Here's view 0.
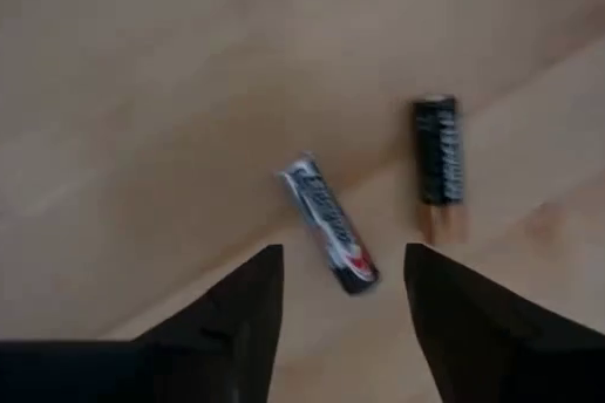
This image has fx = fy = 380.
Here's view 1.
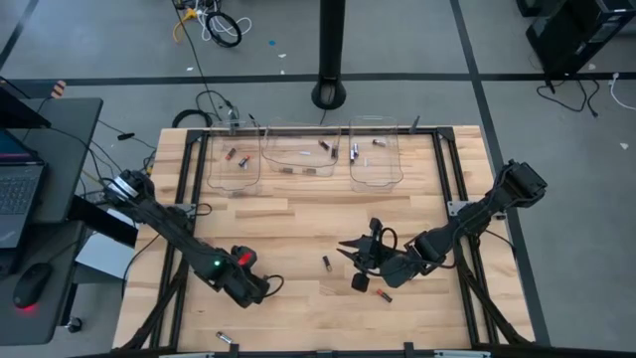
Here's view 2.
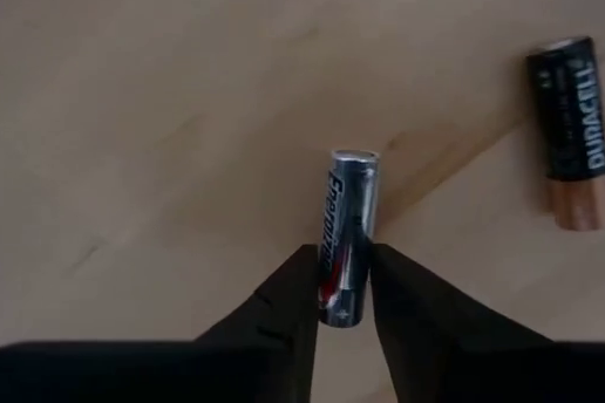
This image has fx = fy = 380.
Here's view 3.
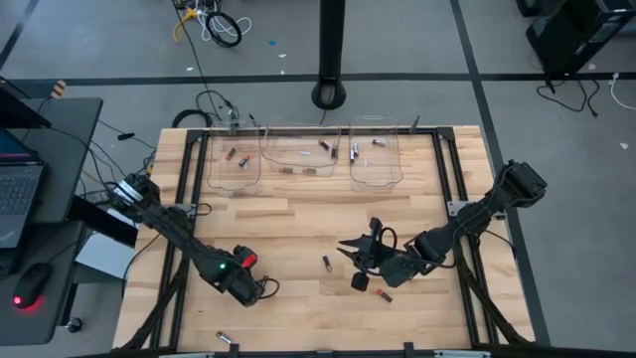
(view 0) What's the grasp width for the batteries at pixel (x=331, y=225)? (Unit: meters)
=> Around 0.013 meters, I'd say.
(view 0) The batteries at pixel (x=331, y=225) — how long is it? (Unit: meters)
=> It's 0.051 meters long.
